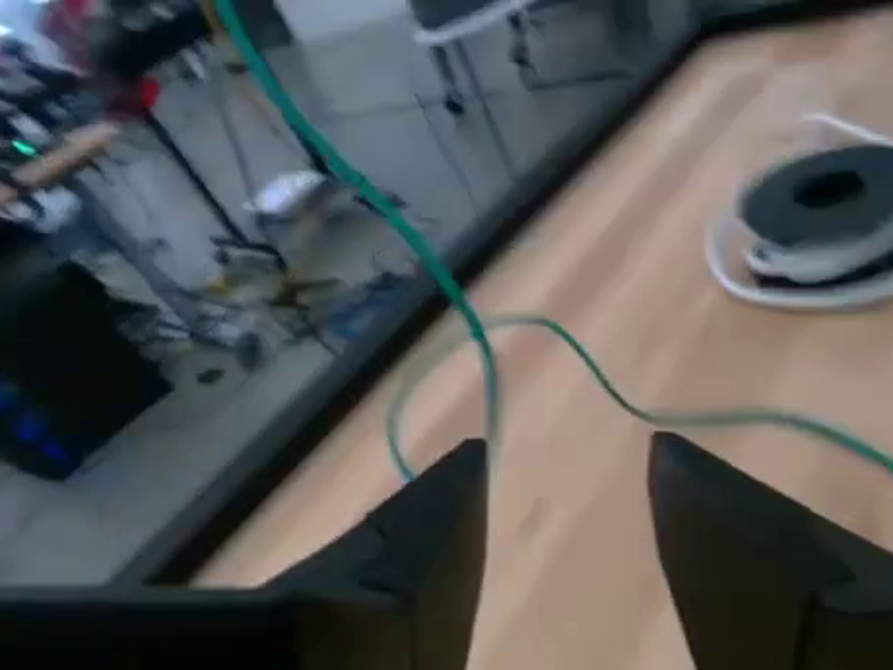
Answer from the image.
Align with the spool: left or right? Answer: Right.
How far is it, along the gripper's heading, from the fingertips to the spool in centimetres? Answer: 12.9 cm.
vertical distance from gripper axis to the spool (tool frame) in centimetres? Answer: 1.3 cm up.
